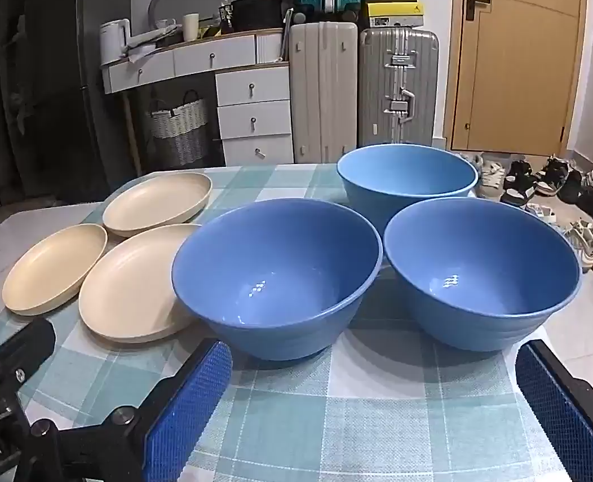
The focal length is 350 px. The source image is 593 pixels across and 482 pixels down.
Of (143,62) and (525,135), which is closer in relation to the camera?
(143,62)

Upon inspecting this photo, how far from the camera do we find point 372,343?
283 millimetres

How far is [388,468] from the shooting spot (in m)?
0.187

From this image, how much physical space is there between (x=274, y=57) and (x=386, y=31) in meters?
0.499

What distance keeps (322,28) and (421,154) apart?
1.112 metres

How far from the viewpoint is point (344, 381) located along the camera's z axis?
0.837 ft

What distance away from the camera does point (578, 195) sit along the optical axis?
127.2cm

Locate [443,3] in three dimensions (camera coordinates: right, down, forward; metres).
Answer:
(0.733, -1.344, 1.467)

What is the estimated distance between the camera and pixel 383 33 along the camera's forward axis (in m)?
1.228

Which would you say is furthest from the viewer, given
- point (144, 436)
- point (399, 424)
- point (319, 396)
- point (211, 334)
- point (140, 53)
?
point (140, 53)

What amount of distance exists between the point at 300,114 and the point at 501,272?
52.36 inches

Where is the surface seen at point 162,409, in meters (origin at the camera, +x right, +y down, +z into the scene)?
(-0.036, 0.041, 0.075)

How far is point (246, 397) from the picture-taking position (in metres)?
0.253

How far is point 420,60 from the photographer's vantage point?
1248 mm

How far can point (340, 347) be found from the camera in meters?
0.285

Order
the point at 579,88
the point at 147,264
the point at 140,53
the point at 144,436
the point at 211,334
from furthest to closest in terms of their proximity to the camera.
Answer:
the point at 579,88 > the point at 140,53 > the point at 147,264 > the point at 211,334 > the point at 144,436

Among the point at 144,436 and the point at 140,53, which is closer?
the point at 144,436

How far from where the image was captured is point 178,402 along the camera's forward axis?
0.260ft

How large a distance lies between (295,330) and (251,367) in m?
0.090

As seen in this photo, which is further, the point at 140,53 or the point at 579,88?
the point at 579,88

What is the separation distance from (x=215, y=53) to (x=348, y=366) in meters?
1.491

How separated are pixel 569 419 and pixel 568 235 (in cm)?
125.7

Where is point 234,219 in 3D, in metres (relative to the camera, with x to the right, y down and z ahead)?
(-0.060, -0.020, 0.329)
